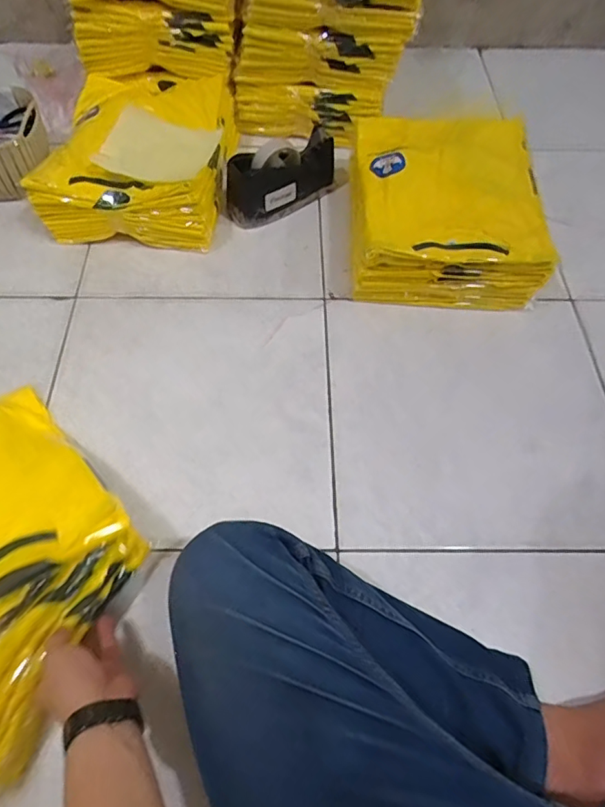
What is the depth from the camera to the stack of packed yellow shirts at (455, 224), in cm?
80.5
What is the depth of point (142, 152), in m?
0.787
